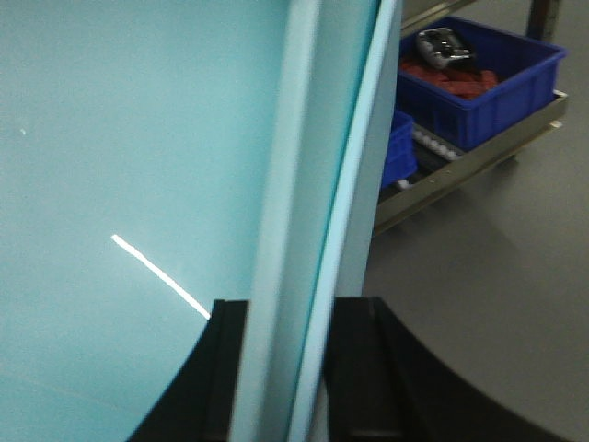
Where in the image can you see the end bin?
(479, 78)

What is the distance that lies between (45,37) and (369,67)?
0.160 metres

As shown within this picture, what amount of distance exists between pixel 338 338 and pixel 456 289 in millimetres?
1197

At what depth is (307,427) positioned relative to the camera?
9.4cm

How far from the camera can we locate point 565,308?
1.178 metres

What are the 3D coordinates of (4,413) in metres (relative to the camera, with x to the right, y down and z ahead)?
(-0.138, 0.099, 0.218)

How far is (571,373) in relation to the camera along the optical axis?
41.41 inches

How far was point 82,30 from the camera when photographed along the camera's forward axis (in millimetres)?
206

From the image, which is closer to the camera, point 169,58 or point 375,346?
point 375,346

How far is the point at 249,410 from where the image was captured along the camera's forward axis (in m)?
0.084

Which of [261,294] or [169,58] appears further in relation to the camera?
[169,58]

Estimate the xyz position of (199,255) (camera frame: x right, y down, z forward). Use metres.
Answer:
(-0.045, 0.023, 0.216)

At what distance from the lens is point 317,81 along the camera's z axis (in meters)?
0.100

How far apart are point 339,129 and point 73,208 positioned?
6.05 inches

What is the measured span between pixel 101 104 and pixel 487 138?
1417mm

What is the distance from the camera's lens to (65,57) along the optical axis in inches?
8.17

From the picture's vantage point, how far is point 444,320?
114.9cm

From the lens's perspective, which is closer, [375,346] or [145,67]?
[375,346]
